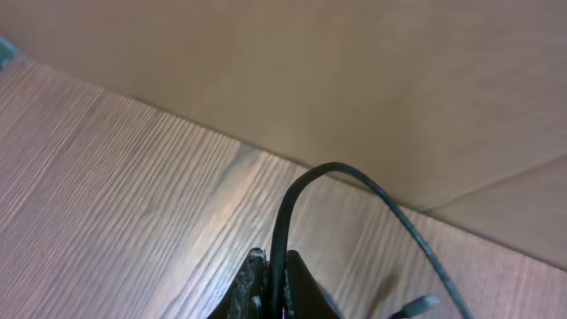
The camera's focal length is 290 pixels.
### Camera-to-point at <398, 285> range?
288 mm

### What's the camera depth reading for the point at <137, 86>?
328 mm

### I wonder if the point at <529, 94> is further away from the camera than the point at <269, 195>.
No

